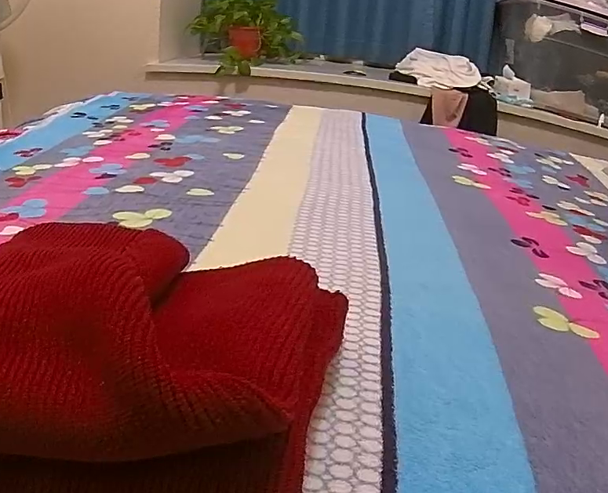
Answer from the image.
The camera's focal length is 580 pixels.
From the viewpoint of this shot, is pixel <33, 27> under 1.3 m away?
nope
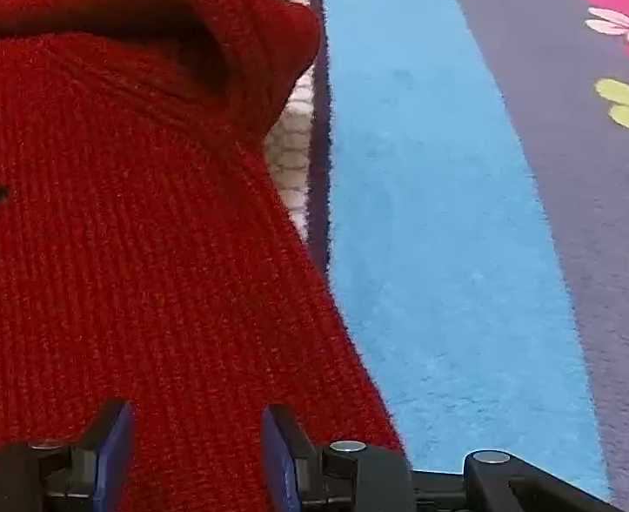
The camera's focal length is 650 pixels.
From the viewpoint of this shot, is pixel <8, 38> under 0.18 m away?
nope
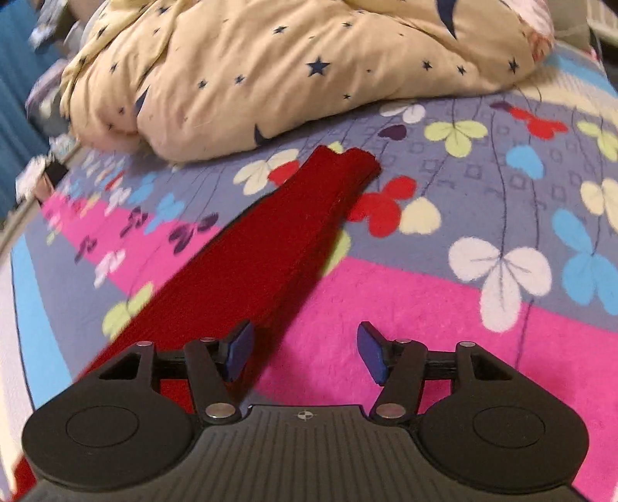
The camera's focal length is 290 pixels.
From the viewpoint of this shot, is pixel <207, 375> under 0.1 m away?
yep
